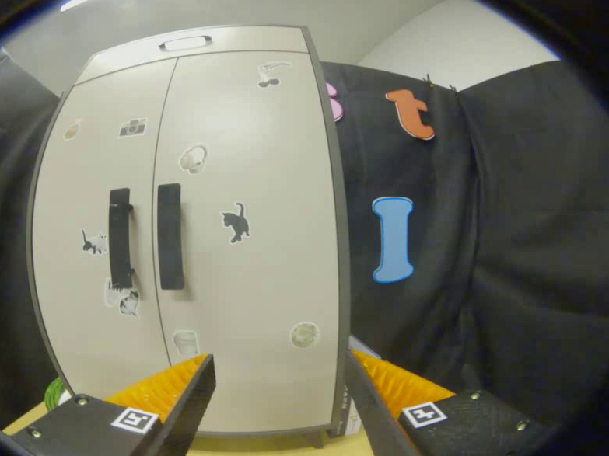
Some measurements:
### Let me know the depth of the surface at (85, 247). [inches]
About 9.9 inches.

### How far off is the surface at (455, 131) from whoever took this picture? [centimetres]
About 83.0 centimetres.

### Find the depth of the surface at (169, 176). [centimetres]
About 29.9 centimetres.

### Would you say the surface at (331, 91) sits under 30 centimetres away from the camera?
Nope.

